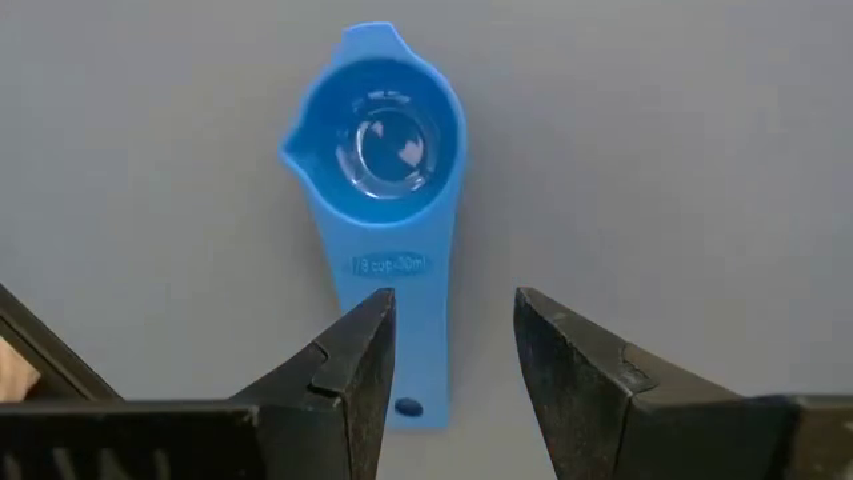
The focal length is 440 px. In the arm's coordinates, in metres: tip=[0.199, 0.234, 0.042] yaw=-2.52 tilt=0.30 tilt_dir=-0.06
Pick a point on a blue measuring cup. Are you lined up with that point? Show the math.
Blue measuring cup: pixel (383, 144)
Going straight down, the gripper lands at: (485, 271)
Gap right in the image: about -0.034 m
Gap up in the image: about 0.044 m
Image right, in the arm's axes = (cos(yaw), sin(yaw)) = (cos(-2.52), sin(-2.52)) = (-0.813, -0.582)
Image up, in the arm's axes = (-sin(yaw), cos(yaw)) = (0.582, -0.813)
Move = gap right * image right + gap up * image up = -0.034 * (-0.813, -0.582) + 0.044 * (0.582, -0.813) = (0.053, -0.016) m
Goal = tip + move = (0.199, 0.234) + (0.053, -0.016) = (0.252, 0.218) m
Distance to move = sqrt(0.053^2 + (-0.016)^2) = 0.055 m
Lined up (within 0.02 m)? 0.055 >= 0.02, so no
